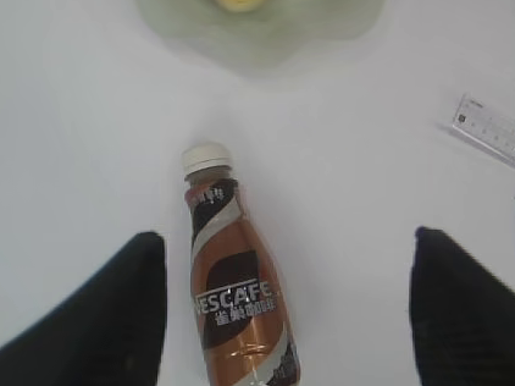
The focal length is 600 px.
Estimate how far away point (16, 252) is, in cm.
41.9
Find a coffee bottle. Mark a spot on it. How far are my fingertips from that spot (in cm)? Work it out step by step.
Where the fingertips would meet: pixel (289, 273), depth ~ 12.0 cm
Coffee bottle: pixel (241, 313), depth ~ 36.7 cm
Ahead = object depth - fingertip depth = 36.7 - 12.0 = 24.7 cm
Right of the fingertips ~ -2.5 cm
Down from the fingertips ~ 8.9 cm
Distance = sqrt(ahead**2 + right**2 + down**2) = sqrt(24.7**2 + (-2.5)**2 + 8.9**2) = 26.4 cm
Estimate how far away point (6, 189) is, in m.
0.424
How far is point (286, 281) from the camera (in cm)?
42.9
